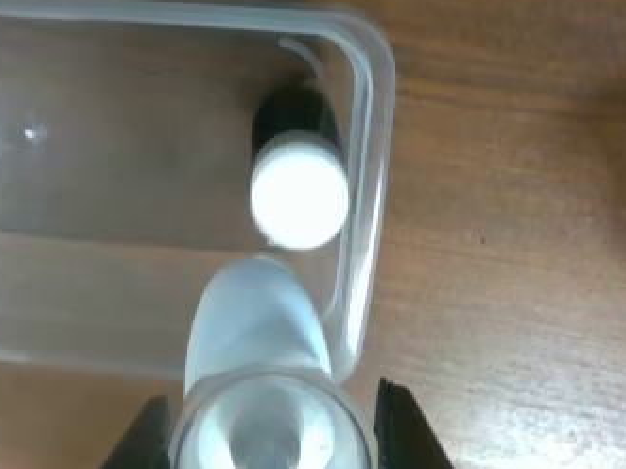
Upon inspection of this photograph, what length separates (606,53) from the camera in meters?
0.298

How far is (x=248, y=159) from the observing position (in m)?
0.307

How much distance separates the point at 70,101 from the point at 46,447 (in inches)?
7.74

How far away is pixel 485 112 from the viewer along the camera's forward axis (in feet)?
0.994

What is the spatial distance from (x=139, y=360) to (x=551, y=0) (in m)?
0.273

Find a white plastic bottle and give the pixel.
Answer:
(248,330)

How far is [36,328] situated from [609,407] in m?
0.303

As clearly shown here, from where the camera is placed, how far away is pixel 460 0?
292 millimetres

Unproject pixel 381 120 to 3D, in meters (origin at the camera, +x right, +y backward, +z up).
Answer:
(0.032, -0.303, 0.056)

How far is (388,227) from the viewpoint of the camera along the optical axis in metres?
0.314

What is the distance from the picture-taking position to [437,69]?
0.979 ft

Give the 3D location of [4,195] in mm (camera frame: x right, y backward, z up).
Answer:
(-164, -309, 20)

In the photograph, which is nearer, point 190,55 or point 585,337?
point 190,55

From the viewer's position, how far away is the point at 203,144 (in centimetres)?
30.5

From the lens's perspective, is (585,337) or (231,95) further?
(585,337)

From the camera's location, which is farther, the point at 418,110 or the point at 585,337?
the point at 585,337

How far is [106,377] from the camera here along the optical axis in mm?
331

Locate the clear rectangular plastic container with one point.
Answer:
[373, 190]

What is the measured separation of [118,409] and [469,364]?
19.0 centimetres
